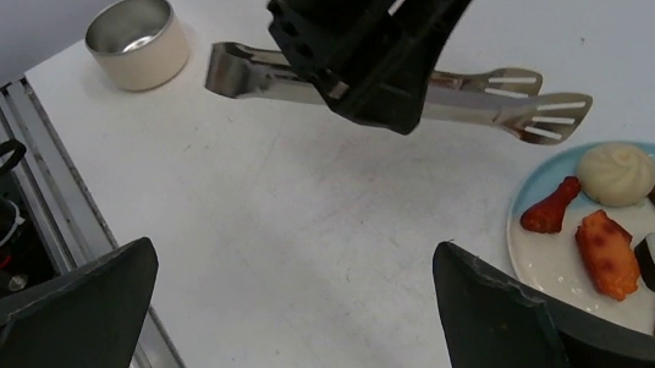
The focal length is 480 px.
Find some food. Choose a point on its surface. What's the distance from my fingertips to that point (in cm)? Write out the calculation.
Where the fingertips would meet: pixel (292, 252), depth ~ 14.9 cm
Food: pixel (615, 172), depth ~ 38.9 cm
Forward = object depth - fingertip depth = 38.9 - 14.9 = 24.0 cm
Right of the fingertips ~ 25.4 cm
Down from the fingertips ~ -3.8 cm
Distance = sqrt(forward**2 + right**2 + down**2) = sqrt(24.0**2 + 25.4**2 + (-3.8)**2) = 35.2 cm
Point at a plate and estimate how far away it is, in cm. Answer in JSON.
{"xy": [545, 259], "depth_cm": 39.8}
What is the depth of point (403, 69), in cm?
24.1
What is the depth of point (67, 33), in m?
0.739
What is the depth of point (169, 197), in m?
0.510
